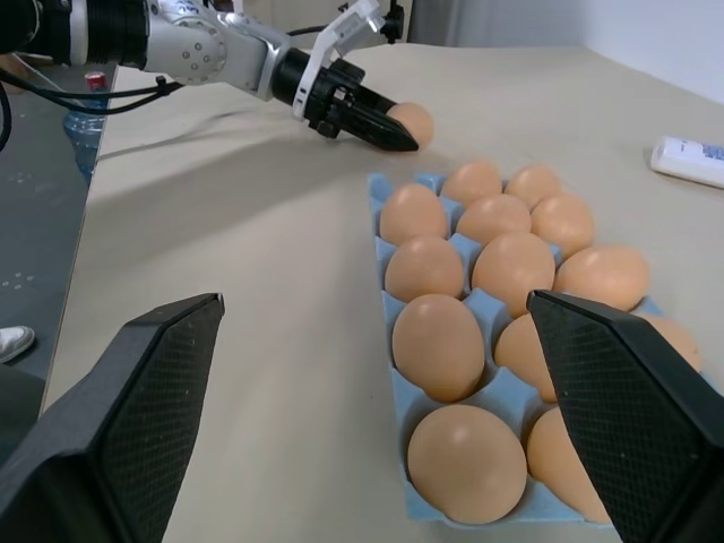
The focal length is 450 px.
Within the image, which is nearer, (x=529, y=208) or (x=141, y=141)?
(x=529, y=208)

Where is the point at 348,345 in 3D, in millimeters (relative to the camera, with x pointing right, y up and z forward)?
(-3, -42, 247)

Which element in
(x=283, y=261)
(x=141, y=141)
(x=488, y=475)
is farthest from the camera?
(x=141, y=141)

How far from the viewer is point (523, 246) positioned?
0.803 feet

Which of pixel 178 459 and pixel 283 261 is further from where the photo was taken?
pixel 283 261

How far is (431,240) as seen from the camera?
242 millimetres

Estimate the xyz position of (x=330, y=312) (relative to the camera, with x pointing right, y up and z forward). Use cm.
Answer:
(-1.4, -2.6, 26.6)

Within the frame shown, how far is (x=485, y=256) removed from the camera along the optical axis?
253 mm

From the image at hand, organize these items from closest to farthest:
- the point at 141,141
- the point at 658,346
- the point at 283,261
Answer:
the point at 658,346 < the point at 283,261 < the point at 141,141

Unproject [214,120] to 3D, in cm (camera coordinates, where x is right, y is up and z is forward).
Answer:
(-14.9, 15.8, 47.2)

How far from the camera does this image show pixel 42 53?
0.318 m

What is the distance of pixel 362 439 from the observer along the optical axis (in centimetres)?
20.3

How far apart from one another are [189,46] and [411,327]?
0.301 metres

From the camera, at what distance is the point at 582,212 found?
28.2 cm

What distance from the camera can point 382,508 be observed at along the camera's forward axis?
180mm

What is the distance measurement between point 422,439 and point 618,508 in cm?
10.9

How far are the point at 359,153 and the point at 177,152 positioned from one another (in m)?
0.170

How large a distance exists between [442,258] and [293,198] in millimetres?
167

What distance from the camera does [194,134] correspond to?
445 mm

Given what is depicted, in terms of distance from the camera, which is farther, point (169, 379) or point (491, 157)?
point (491, 157)

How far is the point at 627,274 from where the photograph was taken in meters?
0.241

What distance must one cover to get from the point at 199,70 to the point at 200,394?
0.362 meters

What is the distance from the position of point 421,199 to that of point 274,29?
24.5 centimetres
